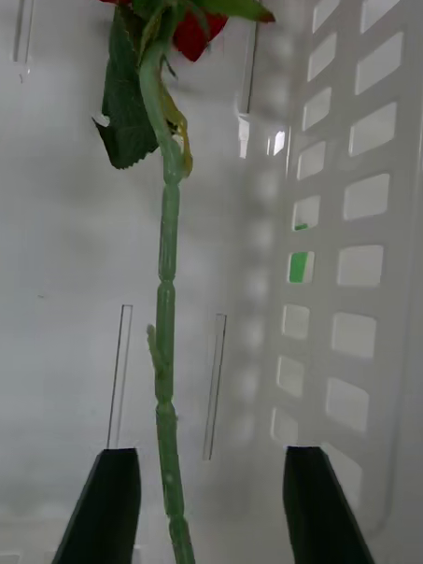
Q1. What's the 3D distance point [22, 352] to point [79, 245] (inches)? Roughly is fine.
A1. 2 inches

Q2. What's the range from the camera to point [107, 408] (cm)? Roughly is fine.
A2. 17 centimeters

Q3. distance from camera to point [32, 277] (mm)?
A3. 162 millimeters

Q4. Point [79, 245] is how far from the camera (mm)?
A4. 167 millimeters

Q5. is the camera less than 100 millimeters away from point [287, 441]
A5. Nope

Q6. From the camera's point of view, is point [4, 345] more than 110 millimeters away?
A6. Yep

